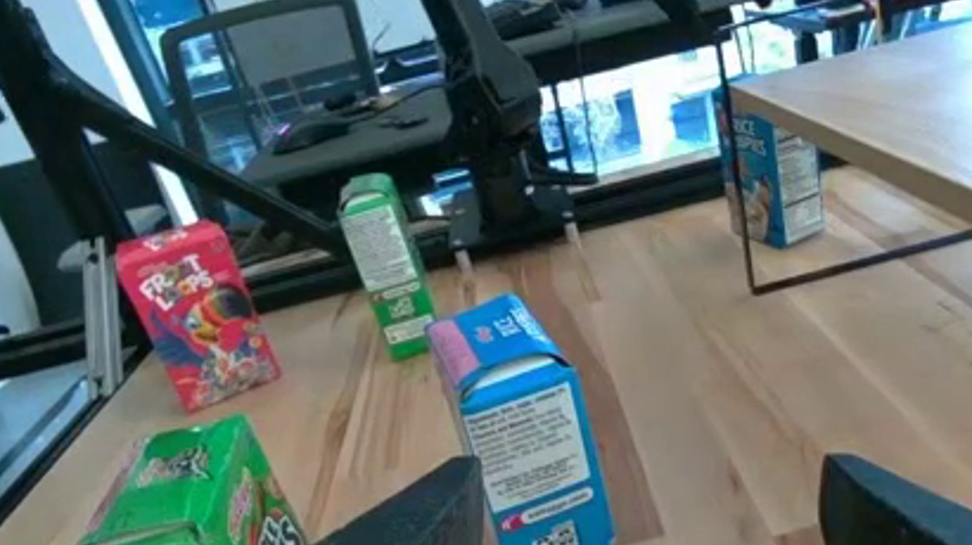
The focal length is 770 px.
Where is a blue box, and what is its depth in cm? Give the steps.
Position in the image: (776, 200)
Opposite edges: (723, 177), (819, 166)
Apparent size = sqrt((819 - 723)**2 + (177 - 166)**2) = 97 px
Actual size ~ 7.3 cm
Distance from the camera = focal length * actual size / apparent size = 770 * 7.3 / 97 = 57.9 cm
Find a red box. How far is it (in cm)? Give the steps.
Position in the image: (176, 266)
Opposite edges: (162, 232), (229, 394)
Apparent size = sqrt((229 - 162)**2 + (394 - 232)**2) = 175 px
Actual size ~ 12.9 cm
Distance from the camera = focal length * actual size / apparent size = 770 * 12.9 / 175 = 56.8 cm
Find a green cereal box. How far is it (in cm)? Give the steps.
Position in the image: (375, 233)
Opposite edges: (359, 176), (417, 351)
Apparent size = sqrt((417 - 359)**2 + (351 - 176)**2) = 184 px
Actual size ~ 13.6 cm
Distance from the camera = focal length * actual size / apparent size = 770 * 13.6 / 184 = 56.9 cm
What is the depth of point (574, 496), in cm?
27.8
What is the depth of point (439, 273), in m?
0.75
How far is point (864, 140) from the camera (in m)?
0.32
